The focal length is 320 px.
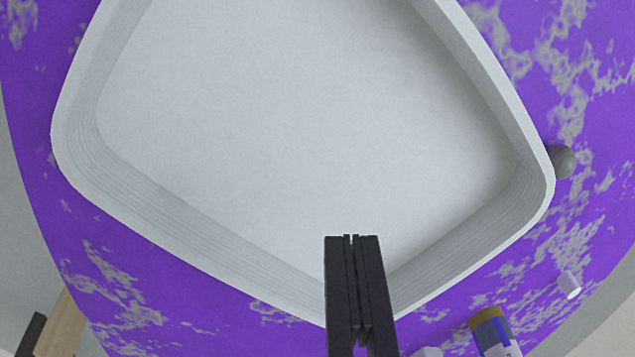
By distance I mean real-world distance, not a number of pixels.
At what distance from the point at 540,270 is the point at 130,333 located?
0.472 meters

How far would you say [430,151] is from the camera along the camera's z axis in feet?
0.603

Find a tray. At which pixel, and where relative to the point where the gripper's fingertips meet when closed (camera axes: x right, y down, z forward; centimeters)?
(303, 140), offset (-2.0, -4.7, 5.9)

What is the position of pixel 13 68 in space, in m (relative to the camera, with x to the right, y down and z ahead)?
(-0.201, -0.072, 0.132)

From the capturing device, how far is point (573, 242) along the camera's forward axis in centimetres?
25.7

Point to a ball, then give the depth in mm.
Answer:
(562, 161), 172 mm

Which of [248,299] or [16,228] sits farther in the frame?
[16,228]

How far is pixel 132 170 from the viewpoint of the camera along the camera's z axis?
17.5cm

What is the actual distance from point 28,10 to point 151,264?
0.211 metres

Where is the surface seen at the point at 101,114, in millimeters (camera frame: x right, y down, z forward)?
(-128, -38, 156)

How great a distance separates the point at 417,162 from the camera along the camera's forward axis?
0.188 m

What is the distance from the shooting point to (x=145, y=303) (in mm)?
265

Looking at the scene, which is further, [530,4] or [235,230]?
[235,230]

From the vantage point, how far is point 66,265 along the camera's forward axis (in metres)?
0.234

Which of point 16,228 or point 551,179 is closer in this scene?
point 551,179

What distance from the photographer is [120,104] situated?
15.5cm

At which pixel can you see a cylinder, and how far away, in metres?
(569,285), 0.272 metres

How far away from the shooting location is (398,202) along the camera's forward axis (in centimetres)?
20.4

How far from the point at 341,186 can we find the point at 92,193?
14.6 centimetres

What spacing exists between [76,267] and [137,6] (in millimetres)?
251
